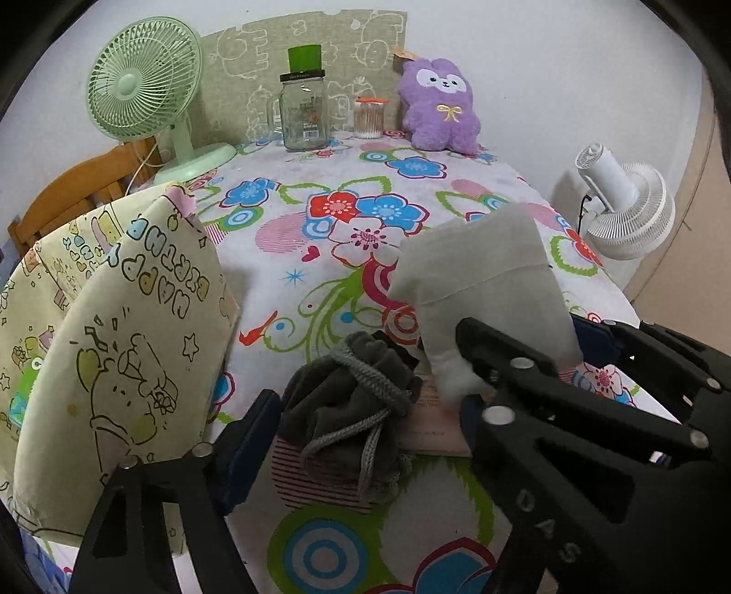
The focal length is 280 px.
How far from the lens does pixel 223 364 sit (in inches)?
5.89

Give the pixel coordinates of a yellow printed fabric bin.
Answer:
[114,342]

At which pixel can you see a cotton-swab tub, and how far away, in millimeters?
[368, 118], 403 millimeters

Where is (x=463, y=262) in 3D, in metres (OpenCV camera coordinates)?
(0.042, -0.025, 0.118)

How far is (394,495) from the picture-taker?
0.106m

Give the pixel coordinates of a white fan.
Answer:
(625, 205)

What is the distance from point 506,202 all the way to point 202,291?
319 mm

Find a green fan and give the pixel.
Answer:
(146,82)

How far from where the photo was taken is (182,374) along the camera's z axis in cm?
10.3

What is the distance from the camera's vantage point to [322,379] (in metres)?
0.110

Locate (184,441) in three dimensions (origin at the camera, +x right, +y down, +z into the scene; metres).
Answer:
(-0.082, 0.055, 0.098)

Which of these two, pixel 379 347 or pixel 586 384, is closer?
pixel 379 347

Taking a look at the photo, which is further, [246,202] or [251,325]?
[246,202]

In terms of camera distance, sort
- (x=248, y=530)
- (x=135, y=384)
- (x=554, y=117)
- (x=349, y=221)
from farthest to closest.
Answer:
1. (x=554, y=117)
2. (x=349, y=221)
3. (x=248, y=530)
4. (x=135, y=384)

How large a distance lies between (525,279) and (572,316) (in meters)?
0.031

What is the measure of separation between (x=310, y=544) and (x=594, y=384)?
18.7 centimetres

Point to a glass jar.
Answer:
(304,114)

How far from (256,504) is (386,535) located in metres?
0.060

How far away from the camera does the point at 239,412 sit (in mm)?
131

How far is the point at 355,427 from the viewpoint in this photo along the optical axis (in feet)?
0.317

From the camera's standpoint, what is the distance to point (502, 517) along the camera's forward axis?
96 mm

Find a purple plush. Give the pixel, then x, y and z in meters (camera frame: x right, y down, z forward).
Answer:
(441, 107), at (0.118, -0.341, 0.348)

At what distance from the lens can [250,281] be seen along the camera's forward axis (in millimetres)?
193
